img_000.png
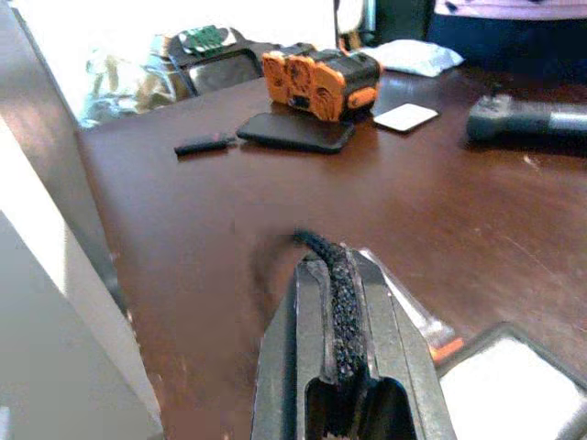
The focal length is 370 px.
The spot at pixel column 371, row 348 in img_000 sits 7.1 cm from the camera.
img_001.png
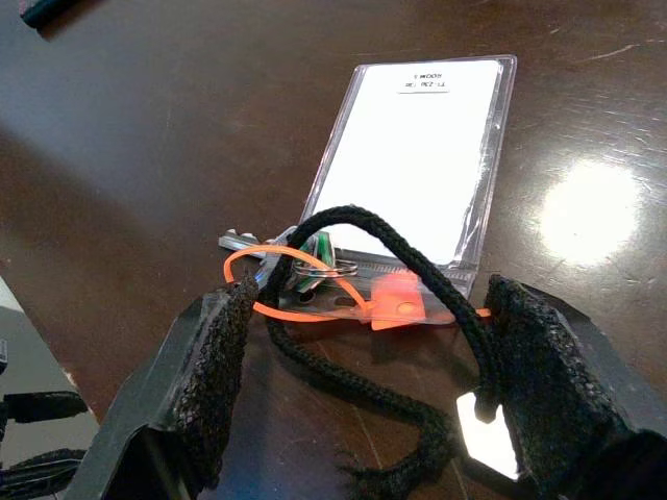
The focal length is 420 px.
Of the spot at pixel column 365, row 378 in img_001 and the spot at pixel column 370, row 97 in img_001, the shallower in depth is the spot at pixel column 365, row 378 in img_001.
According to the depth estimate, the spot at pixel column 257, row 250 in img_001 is 13.9 cm from the camera.
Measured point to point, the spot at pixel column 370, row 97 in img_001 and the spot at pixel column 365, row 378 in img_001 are 11.7 cm apart.
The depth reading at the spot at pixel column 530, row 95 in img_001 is 15.5 cm.
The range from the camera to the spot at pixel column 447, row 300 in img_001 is 10.1 cm.
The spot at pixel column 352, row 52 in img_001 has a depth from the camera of 20.3 cm.
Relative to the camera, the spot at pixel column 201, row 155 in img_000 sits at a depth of 48.6 cm.
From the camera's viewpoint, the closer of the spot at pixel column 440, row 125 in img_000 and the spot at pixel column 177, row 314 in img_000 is the spot at pixel column 177, row 314 in img_000.
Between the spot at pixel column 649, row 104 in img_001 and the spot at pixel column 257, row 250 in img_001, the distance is 13.7 cm.
